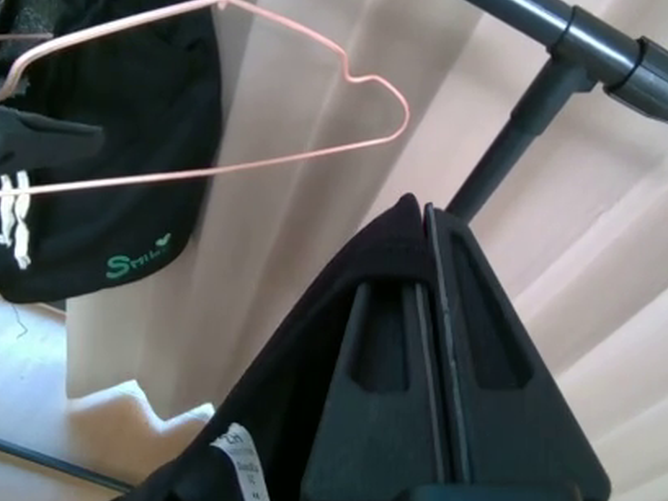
the spot at pixel column 92, row 366 camera distance = 1235 mm
depth at the spot at pixel column 111, row 454 = 1125 mm
the spot at pixel column 134, row 239 vs the spot at pixel column 466, row 84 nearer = the spot at pixel column 466, row 84
